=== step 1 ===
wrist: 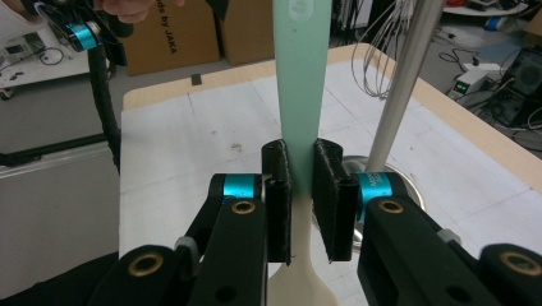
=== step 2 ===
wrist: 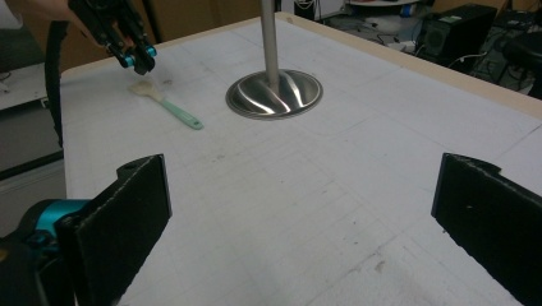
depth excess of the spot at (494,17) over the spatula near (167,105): 100.1 cm.
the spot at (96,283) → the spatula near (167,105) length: 39.7 cm.
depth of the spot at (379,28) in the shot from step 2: 237.0 cm.
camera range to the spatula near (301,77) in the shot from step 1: 7.7 cm.
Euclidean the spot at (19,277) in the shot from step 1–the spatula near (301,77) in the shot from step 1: 125.5 cm.
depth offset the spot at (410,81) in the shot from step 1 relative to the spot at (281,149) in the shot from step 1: 13.9 cm.
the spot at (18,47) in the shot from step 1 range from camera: 178.3 cm.
